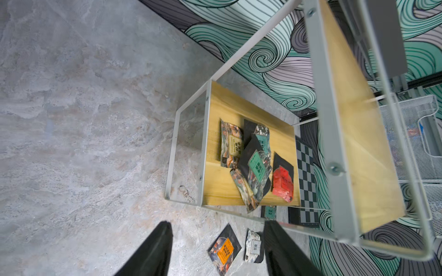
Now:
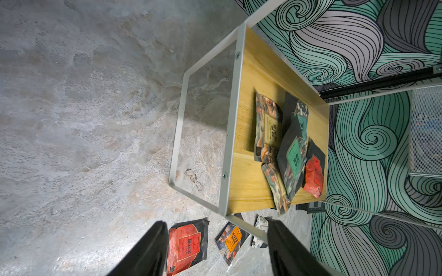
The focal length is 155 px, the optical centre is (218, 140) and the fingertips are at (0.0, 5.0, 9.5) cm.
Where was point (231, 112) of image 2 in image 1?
[204, 135]
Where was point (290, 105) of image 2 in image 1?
[250, 128]
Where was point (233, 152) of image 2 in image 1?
[205, 161]
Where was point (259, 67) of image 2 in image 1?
[223, 104]
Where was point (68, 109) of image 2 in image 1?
[92, 142]
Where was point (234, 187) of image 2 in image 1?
[207, 185]
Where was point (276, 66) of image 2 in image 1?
[237, 102]
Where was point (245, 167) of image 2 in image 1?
[216, 172]
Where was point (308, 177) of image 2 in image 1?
[276, 183]
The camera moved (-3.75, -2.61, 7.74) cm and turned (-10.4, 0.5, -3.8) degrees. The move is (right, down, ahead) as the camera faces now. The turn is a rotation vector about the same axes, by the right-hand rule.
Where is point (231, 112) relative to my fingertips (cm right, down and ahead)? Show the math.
Same point in image 1: (204, 135)
Lens distortion: small
With the camera's turn undone = (204, 135) rotated by (10.4, -0.5, 3.8) degrees = (204, 105)
Shift in x = 204 − 231 = -27 px
Pixels from centre = 204 − 218 = -14 px
Depth = (focal length × move right − pixels from centre × move ahead) / shift = (155 × (-3.75) − (-14) × 7.74) / (-27) = (-581.25 − (-108.36)) / (-27) = -472.89 / (-27) = 17.5 cm
Right of the camera ≈ 1.6 cm
Down from the camera ≈ -2.9 cm
From the fingertips = (right, down, depth) − fingertips = (1.6, -2.9, 17.5) − (0.0, 5.0, 9.5) = (1.6, -7.9, 8.0) cm
Between the fingers? no
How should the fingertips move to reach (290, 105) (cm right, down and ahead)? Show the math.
Same point in image 1: (250, 128)
Lens distortion: small
With the camera's turn undone = (250, 128) rotated by (10.4, -0.5, 3.8) degrees = (251, 101)
Shift in x = 251 − 290 = -39 px
Pixels from centre = 251 − 218 = 33 px
Depth = (focal length × move right − pixels from centre × move ahead) / shift = (155 × (-3.75) − 33 × 7.74) / (-39) = (-581.25 − 255.42) / (-39) = -836.67 / (-39) = 21.5 cm
Right of the camera ≈ 10.0 cm
Down from the camera ≈ -4.6 cm
From the fingertips = (right, down, depth) − fingertips = (10.0, -4.6, 21.5) − (0.0, 5.0, 9.5) = (10.0, -9.6, 12.0) cm
Between the fingers? no
